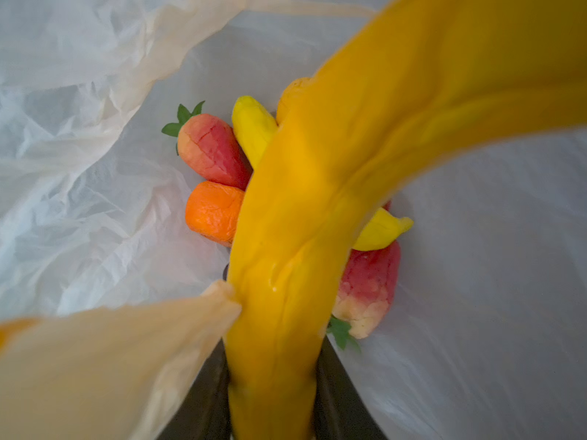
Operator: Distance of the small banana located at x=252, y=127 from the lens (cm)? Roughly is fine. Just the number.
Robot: 18
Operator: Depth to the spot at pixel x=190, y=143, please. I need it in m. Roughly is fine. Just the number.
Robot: 0.19
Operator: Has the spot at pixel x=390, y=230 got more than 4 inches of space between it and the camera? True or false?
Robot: true
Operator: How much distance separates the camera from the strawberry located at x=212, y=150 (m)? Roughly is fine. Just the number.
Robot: 0.19
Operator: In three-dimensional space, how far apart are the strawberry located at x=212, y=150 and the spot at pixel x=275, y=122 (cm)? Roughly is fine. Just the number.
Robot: 5
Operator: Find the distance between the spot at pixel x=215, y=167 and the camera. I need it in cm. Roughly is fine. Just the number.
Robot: 19
